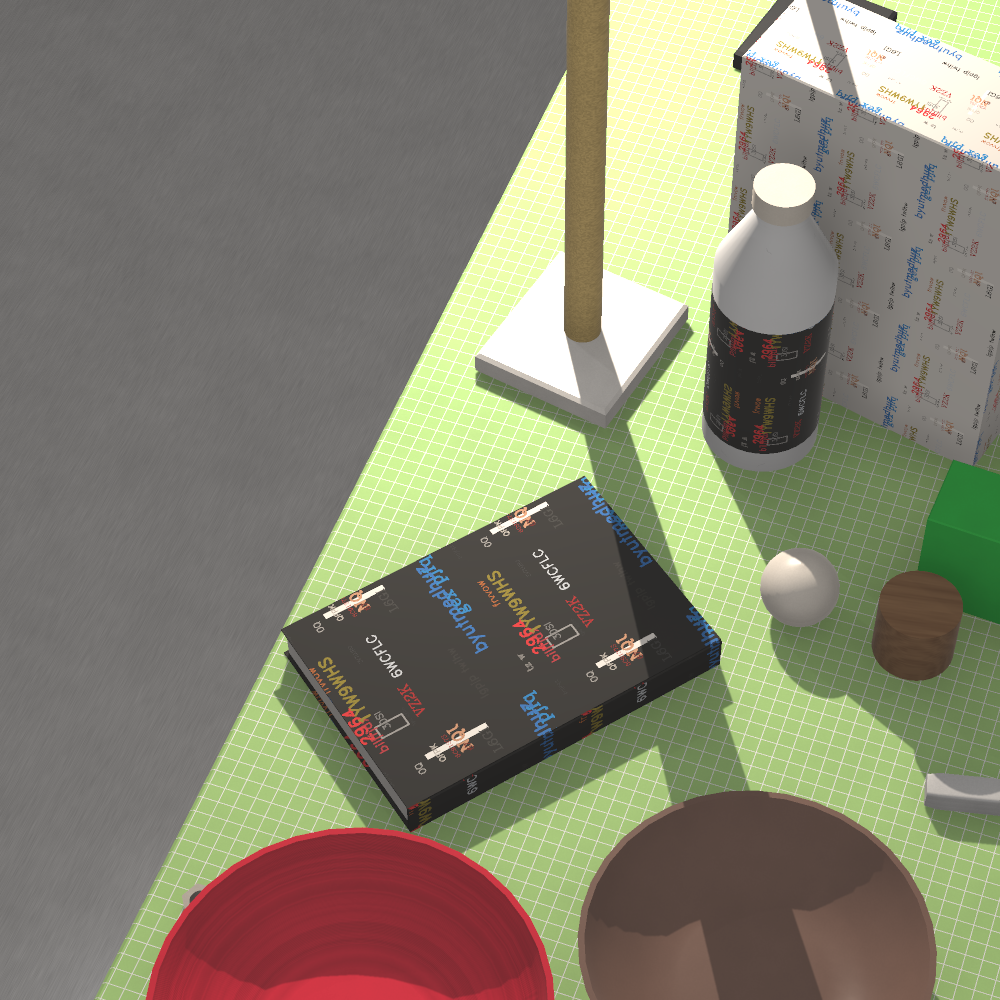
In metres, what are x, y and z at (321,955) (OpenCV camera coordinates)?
(-0.082, 0.210, 1.191)

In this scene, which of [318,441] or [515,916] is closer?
[515,916]

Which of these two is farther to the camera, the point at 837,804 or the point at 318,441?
the point at 318,441

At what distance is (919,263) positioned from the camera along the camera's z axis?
4.207 feet

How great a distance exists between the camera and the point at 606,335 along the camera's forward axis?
4.628 feet

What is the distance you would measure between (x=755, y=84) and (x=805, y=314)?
4.55 inches

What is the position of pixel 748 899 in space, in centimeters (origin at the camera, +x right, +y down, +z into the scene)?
(11.6, 18.7, 120.7)

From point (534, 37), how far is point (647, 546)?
1.398 m

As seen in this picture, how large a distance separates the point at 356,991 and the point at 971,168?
1.571 feet

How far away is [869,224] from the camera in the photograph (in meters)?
1.285

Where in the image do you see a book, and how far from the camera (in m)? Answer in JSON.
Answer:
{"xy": [499, 651], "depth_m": 1.275}

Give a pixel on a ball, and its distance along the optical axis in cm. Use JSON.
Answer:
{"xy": [799, 587], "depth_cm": 127.8}

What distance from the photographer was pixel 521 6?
2675mm

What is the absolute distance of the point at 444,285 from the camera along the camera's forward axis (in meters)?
2.434

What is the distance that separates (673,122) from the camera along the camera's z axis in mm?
1534

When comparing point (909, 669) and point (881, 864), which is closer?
point (881, 864)

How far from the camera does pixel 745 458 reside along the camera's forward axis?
1.364 m

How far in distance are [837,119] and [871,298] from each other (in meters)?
0.113

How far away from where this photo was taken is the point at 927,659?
50.07 inches
